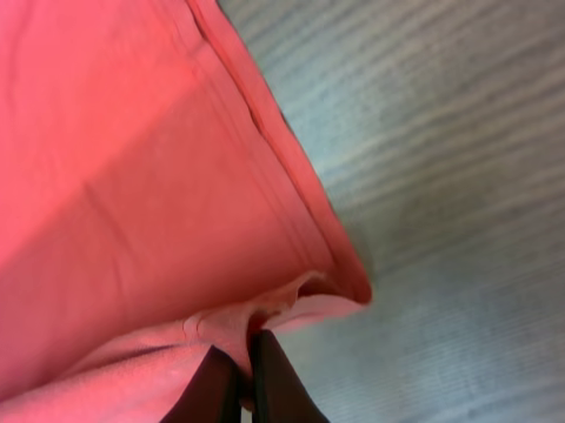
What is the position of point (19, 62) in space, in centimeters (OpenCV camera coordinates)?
(-19.2, -10.9, 25.8)

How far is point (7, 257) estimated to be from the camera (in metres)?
0.285

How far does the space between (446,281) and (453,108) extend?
0.097 m

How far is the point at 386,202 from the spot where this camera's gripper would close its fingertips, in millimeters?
155

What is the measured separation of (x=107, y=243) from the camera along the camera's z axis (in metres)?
0.266

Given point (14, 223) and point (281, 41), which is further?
point (14, 223)

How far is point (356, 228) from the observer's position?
0.233m

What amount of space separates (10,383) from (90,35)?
29.3 centimetres

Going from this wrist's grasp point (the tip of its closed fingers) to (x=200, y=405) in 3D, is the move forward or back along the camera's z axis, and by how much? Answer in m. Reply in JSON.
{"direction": "back", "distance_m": 0.036}

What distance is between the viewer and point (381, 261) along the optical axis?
23.3 centimetres

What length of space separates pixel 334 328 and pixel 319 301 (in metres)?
0.022

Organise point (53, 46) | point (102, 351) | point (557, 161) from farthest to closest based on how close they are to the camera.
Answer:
point (102, 351), point (53, 46), point (557, 161)

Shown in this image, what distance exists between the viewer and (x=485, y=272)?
0.734 ft

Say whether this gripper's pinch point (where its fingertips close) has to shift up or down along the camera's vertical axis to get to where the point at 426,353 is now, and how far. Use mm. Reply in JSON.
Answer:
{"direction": "down", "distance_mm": 50}

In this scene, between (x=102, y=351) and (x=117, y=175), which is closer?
(x=117, y=175)

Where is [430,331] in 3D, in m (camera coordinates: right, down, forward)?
(0.086, 0.071, 0.234)

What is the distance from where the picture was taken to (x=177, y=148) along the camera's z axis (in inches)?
9.67

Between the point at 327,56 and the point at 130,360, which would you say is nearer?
the point at 327,56

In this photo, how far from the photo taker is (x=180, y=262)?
257 millimetres

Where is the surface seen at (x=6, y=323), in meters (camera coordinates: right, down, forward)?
(-0.230, 0.094, 0.295)

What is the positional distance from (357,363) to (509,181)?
0.450 ft

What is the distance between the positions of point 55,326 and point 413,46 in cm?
31.7

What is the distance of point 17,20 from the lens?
0.253 m

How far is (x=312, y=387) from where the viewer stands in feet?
0.830

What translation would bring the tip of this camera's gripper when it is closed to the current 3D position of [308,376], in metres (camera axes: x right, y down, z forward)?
(0.026, 0.074, 0.158)

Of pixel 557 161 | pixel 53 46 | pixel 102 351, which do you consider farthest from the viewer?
pixel 102 351

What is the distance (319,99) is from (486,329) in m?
0.163
